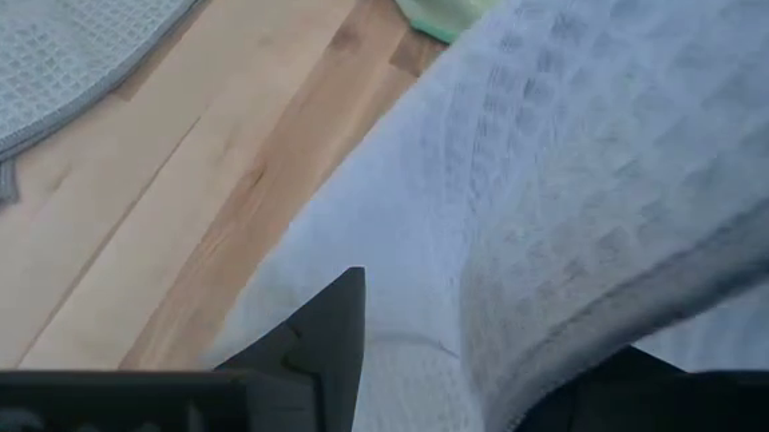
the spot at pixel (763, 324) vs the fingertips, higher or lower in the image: lower
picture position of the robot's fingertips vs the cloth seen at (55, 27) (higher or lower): lower
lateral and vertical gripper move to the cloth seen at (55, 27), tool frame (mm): 210 left and 68 up
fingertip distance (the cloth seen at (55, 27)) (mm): 292
